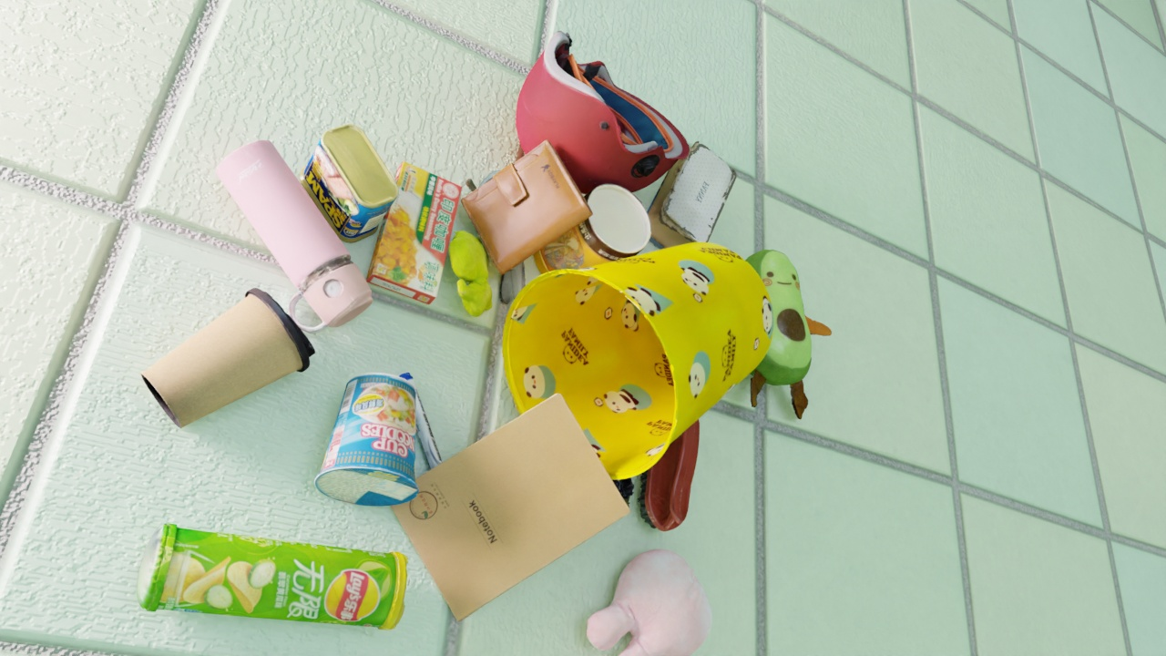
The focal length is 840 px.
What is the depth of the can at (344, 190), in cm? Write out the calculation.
Opposite edges: (321, 137), (381, 225)
True size across the view ≈ 11.6 cm
Apparent size = √((381 - 321)² + (225 - 137)²) = 107 px
Distance = focal length × true size / apparent size = 840 × 11.6 / 107 = 91.1 cm
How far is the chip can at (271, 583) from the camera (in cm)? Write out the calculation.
Opposite edges: (142, 564), (406, 586)
True size across the view ≈ 23.5 cm
Apparent size = √((406 - 142)² + (586 - 564)²) = 265 px
Distance = focal length × true size / apparent size = 840 × 23.5 / 265 = 74.5 cm
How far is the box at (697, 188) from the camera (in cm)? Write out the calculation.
Opposite edges: (707, 146), (662, 247)
True size across the view ≈ 15.6 cm
Apparent size = √((707 - 662)² + (247 - 146)²) = 111 px
Distance = focal length × true size / apparent size = 840 × 15.6 / 111 = 118.1 cm
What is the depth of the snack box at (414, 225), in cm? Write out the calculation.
Opposite edges: (435, 174), (399, 295)
True size across the view ≈ 14.5 cm
Apparent size = √((435 - 399)² + (295 - 174)²) = 126 px
Distance = focal length × true size / apparent size = 840 × 14.5 / 126 = 96.7 cm
